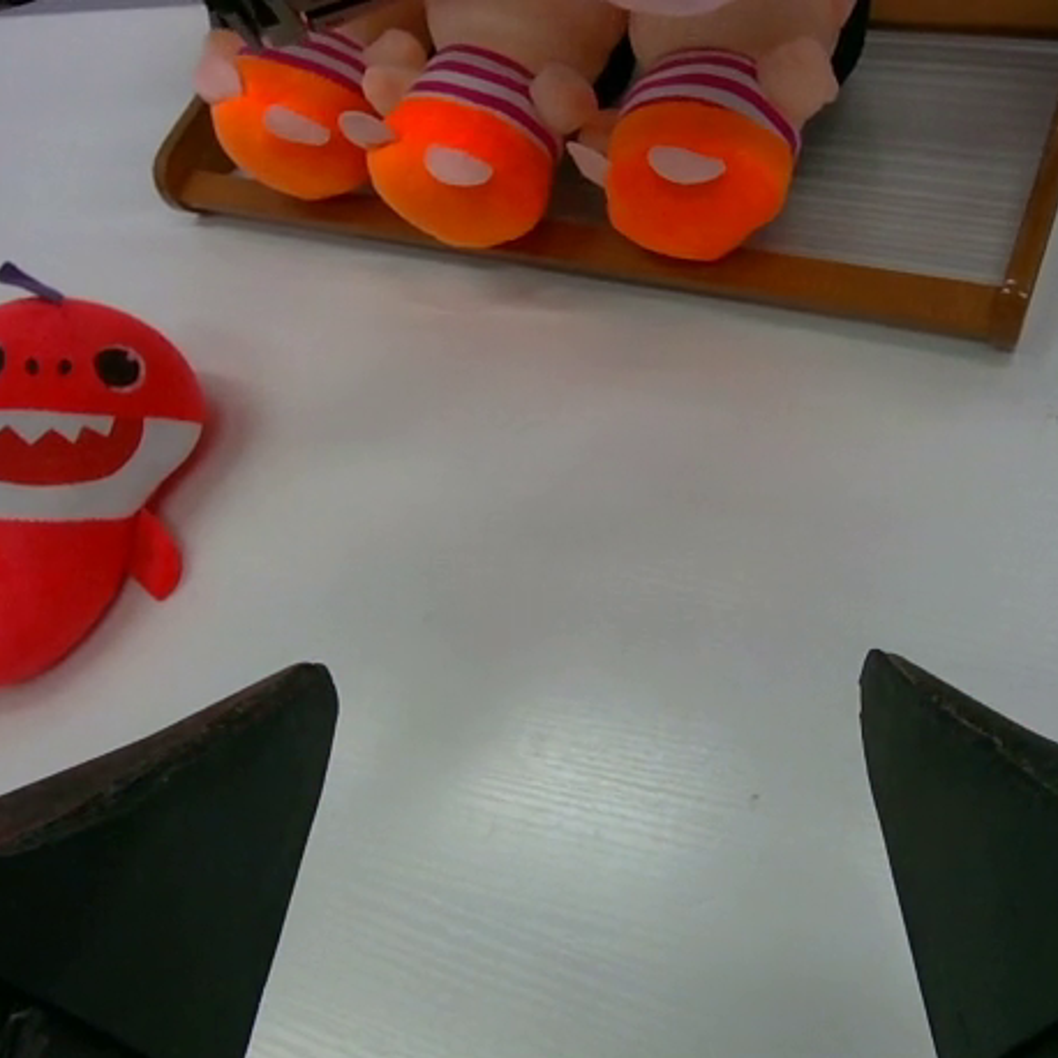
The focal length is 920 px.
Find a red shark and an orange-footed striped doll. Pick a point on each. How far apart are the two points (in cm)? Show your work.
Red shark: pixel (54, 410), depth ≈ 41.4 cm
Orange-footed striped doll: pixel (696, 151), depth ≈ 35.2 cm
Difference across the image ≈ 30.2 cm
Depth difference = 41.4 - 35.2 = 6.2 cm
Total distance = sqrt(difference across the image^2 + depth difference^2) = sqrt(30.2^2 + 6.2^2) = 30.8 cm
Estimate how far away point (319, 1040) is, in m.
0.353
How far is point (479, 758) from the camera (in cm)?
38.1
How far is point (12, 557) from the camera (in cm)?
42.0
